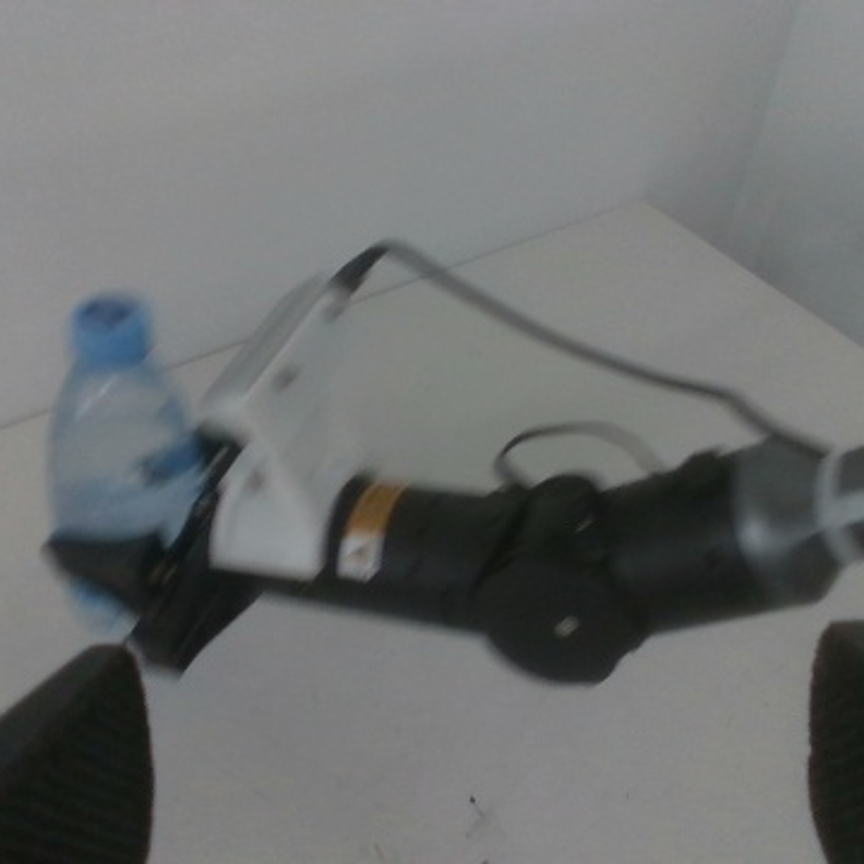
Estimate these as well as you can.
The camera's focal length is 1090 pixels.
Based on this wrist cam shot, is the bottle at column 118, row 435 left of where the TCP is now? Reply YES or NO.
YES
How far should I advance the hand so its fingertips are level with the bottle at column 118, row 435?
The bottle at column 118, row 435: 29.4 cm.
